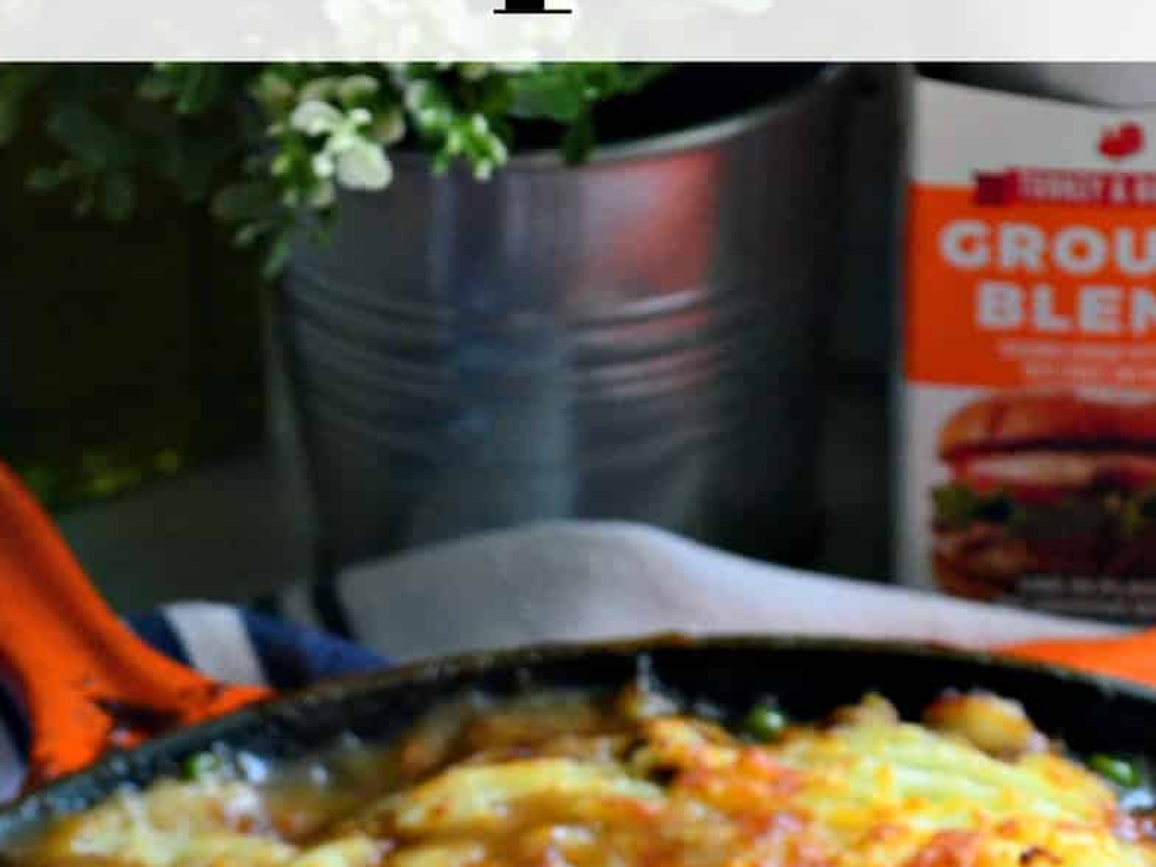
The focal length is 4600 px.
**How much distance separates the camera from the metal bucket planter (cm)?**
113.2 cm

